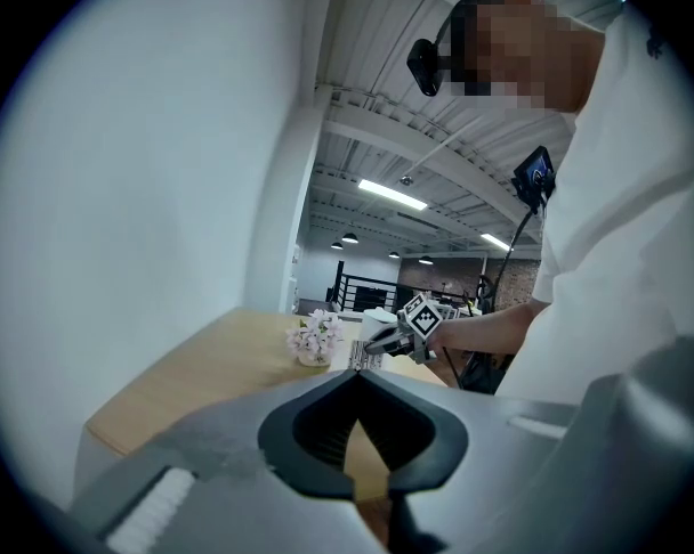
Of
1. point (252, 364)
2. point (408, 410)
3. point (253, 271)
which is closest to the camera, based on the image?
point (408, 410)

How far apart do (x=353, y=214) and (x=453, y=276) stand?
3.04 meters

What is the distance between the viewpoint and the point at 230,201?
69.4 centimetres

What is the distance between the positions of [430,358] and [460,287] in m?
4.42

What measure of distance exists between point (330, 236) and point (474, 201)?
332.7 centimetres

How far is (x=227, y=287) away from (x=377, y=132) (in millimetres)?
2061

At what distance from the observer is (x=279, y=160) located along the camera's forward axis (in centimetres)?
122.3

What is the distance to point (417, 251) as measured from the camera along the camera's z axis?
445.1 cm

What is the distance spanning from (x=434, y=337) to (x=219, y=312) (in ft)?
3.13

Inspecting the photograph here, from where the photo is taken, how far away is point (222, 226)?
678 mm

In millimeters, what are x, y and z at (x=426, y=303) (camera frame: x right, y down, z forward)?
(178, 60, 364)

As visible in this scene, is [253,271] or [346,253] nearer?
[253,271]

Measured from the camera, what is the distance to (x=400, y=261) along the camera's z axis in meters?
4.47

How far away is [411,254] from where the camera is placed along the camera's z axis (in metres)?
4.42

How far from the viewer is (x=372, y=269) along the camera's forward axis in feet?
14.23

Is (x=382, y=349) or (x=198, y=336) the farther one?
(x=198, y=336)

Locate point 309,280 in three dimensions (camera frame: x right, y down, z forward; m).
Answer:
(-0.954, 0.102, 4.373)

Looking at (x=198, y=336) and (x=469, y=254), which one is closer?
(x=198, y=336)

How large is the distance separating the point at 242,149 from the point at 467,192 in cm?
338.0

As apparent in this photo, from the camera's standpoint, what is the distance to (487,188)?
6.466 feet

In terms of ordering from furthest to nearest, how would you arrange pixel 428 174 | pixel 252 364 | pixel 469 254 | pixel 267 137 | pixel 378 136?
pixel 469 254, pixel 428 174, pixel 378 136, pixel 267 137, pixel 252 364

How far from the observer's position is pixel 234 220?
0.79 m

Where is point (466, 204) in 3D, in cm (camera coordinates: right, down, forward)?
(239.2, -147.3, 291.1)
